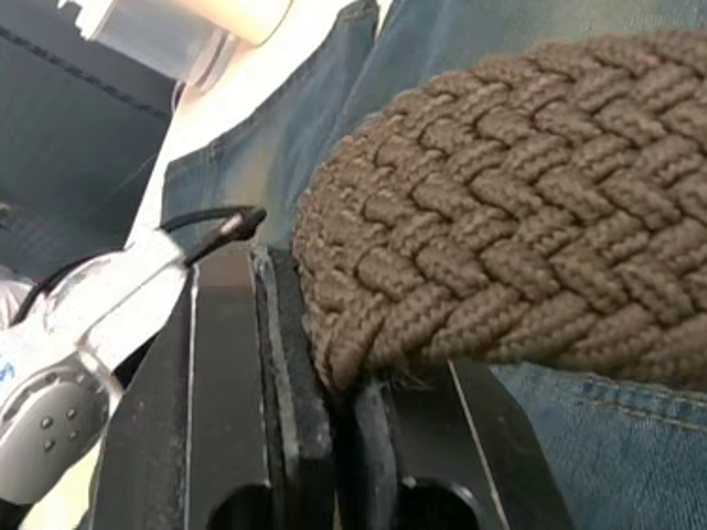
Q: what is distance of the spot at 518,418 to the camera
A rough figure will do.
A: 3 in
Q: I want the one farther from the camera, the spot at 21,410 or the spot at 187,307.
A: the spot at 21,410
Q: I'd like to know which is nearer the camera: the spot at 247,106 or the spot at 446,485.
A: the spot at 446,485
